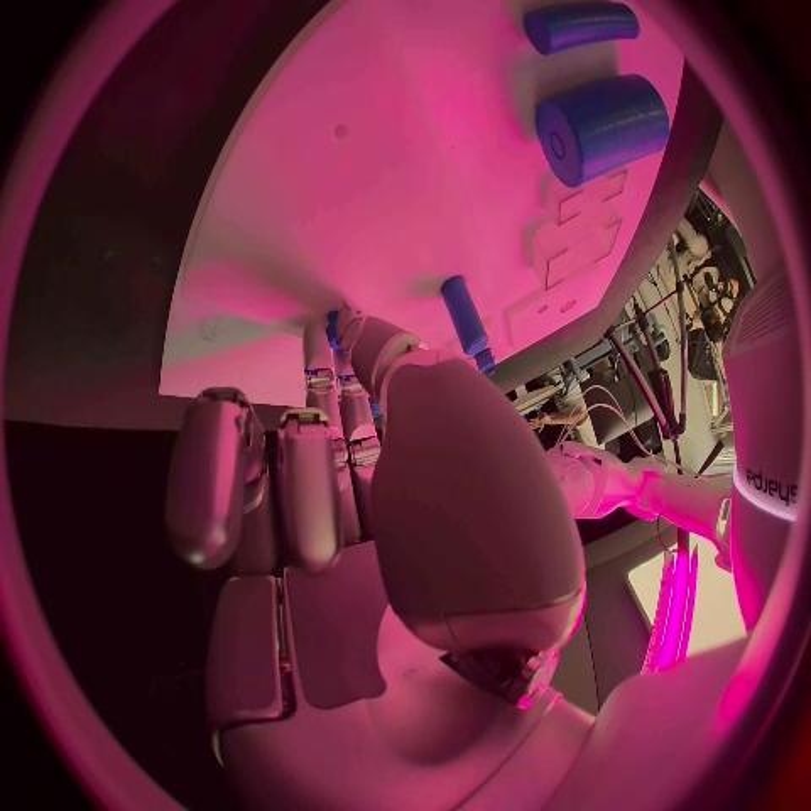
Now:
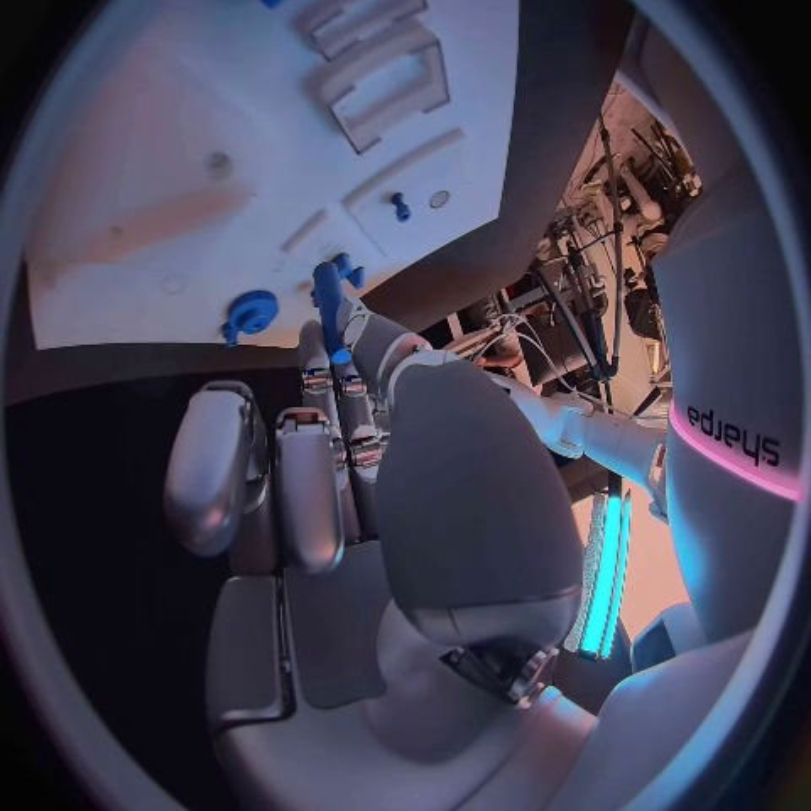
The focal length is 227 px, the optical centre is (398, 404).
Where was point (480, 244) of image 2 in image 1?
[576, 326]
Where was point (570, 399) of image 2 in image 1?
[647, 463]
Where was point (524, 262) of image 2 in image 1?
[601, 332]
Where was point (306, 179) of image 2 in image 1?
[491, 293]
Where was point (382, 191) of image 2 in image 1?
[536, 303]
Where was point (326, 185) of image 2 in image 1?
[501, 297]
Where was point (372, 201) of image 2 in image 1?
[525, 310]
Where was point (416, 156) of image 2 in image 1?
[565, 277]
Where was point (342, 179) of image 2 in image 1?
[513, 294]
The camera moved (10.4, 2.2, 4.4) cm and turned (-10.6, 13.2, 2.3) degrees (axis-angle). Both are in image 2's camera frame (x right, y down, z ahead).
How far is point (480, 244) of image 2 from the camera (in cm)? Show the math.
In image 1: (576, 326)
Lens distortion: too large to triangulate
Depth by eye ≈ 33.2 cm
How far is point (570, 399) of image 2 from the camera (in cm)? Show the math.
In image 1: (647, 463)
Lens distortion: too large to triangulate
Depth by eye ≈ 40.5 cm
